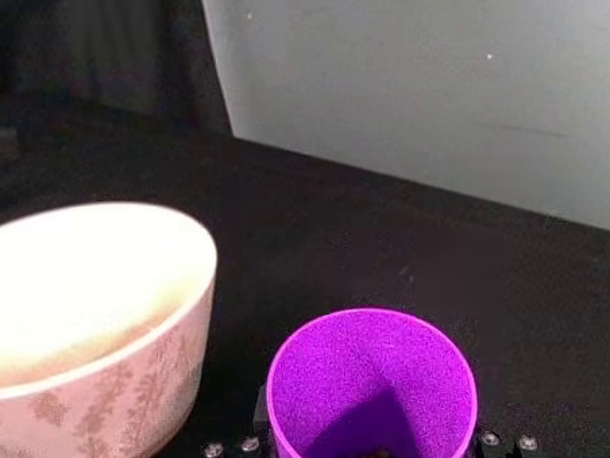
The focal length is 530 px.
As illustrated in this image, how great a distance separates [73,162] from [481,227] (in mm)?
403

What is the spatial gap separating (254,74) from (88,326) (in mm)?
705

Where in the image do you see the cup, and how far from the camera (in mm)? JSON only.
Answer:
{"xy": [363, 391], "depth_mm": 169}

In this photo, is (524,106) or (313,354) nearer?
(313,354)

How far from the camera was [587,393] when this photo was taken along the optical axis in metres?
0.261

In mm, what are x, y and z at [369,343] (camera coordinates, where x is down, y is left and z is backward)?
(35, -20, -164)

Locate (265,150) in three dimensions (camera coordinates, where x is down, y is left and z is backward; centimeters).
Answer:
(-7.9, 3.9, -53.2)

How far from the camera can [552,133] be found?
65.6 cm

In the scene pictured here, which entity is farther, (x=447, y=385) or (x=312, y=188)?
(x=312, y=188)

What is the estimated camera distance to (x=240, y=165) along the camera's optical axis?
50.6cm

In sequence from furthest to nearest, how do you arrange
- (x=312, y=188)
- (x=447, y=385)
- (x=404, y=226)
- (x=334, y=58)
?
(x=334, y=58), (x=312, y=188), (x=404, y=226), (x=447, y=385)

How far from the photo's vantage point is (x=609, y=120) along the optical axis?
0.609m

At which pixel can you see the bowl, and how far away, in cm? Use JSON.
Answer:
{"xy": [60, 423], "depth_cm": 19.0}

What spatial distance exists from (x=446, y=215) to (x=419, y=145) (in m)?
0.406

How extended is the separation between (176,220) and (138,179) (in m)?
0.249

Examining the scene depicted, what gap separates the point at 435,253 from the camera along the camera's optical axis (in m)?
0.363

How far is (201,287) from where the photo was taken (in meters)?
0.222

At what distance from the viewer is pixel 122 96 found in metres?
0.895

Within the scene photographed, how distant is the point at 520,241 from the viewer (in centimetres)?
36.6
